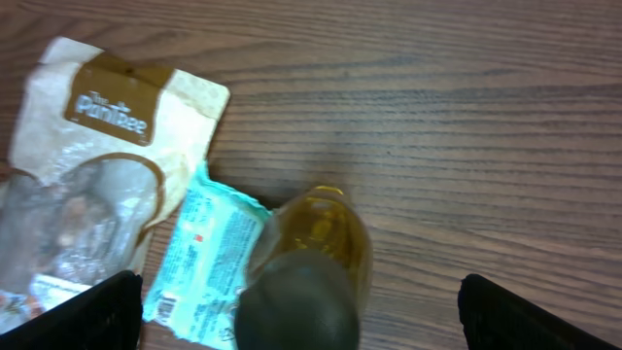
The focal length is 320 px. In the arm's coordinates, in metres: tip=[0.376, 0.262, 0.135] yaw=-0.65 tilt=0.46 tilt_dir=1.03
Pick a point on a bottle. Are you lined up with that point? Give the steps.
Bottle: pixel (303, 299)
Where the gripper would land: (307, 289)
Offset right in the picture ≈ 0.001 m
Offset up in the picture ≈ 0.006 m (as if seen from straight overhead; perspective puts the point's pixel below the landing spot)
Picture right, in the arm's axes = (cos(yaw), sin(yaw)) = (cos(-0.65), sin(-0.65)) = (0.796, -0.605)
Picture up, in the arm's axes = (-sin(yaw), cos(yaw)) = (0.605, 0.796)
Move = offset right * picture right + offset up * picture up = 0.001 * (0.796, -0.605) + 0.006 * (0.605, 0.796) = (0.004, 0.004) m
Target = tip + move = (0.376, 0.262) + (0.004, 0.004) = (0.380, 0.266) m
Length of the move = sqrt(0.004^2 + 0.004^2) = 0.006 m
Lined up (within 0.02 m)? 0.006 < 0.02, so yes
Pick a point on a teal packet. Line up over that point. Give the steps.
Teal packet: pixel (199, 285)
Where the gripper would land: (307, 289)
Offset right in the picture ≈ -0.083 m
Offset up in the picture ≈ -0.040 m
Picture right, in the arm's axes = (cos(yaw), sin(yaw)) = (cos(-0.65), sin(-0.65)) = (0.796, -0.605)
Picture up, in the arm's axes = (-sin(yaw), cos(yaw)) = (0.605, 0.796)
Move = offset right * picture right + offset up * picture up = -0.083 * (0.796, -0.605) + (-0.040) * (0.605, 0.796) = (-0.090, 0.018) m
Target = tip + move = (0.376, 0.262) + (-0.090, 0.018) = (0.286, 0.280) m
Length of the move = sqrt((-0.090)^2 + 0.018^2) = 0.092 m
Already lined up (within 0.02 m)? 0.092 >= 0.02, so no
